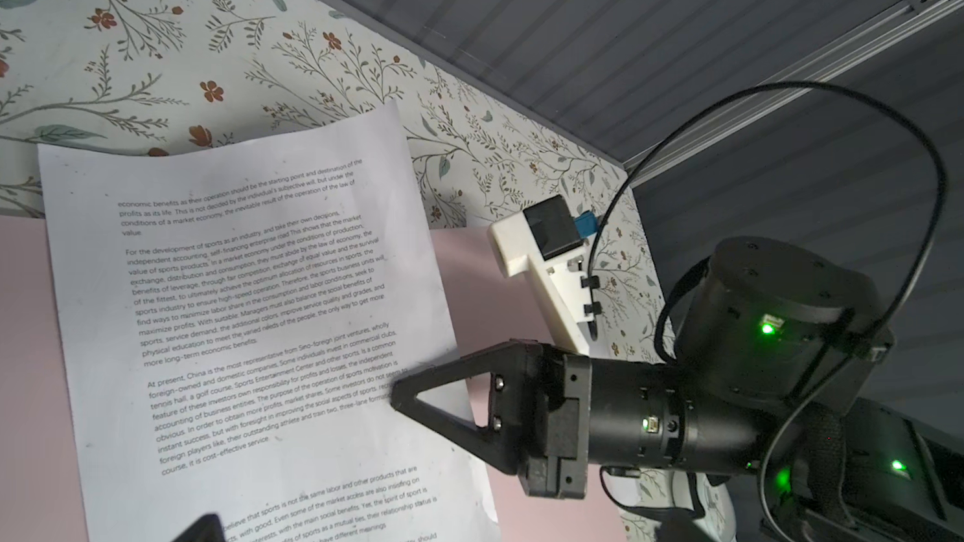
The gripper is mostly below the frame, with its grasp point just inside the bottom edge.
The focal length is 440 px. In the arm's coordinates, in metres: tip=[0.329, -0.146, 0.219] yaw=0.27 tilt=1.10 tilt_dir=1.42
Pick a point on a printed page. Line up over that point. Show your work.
Printed page: pixel (251, 291)
Where the gripper would land: (201, 539)
Error right in the image ≈ -0.005 m (as if seen from straight overhead; perspective puts the point's pixel right of the landing spot)
Error up in the image ≈ 0.130 m
Image right, in the arm's axes = (cos(yaw), sin(yaw)) = (cos(0.27), sin(0.27)) = (0.964, 0.267)
Image up, in the arm's axes = (-sin(yaw), cos(yaw)) = (-0.267, 0.964)
Move = error right × image right + error up × image up = -0.005 × (0.964, 0.267) + 0.130 × (-0.267, 0.964) = (-0.040, 0.124) m
Target = tip + move = (0.329, -0.146) + (-0.040, 0.124) = (0.289, -0.022) m
Distance to move = √((-0.040)² + 0.124²) = 0.130 m
Lined up before the move (within 0.02 m)? 0.130 ≥ 0.02, so no
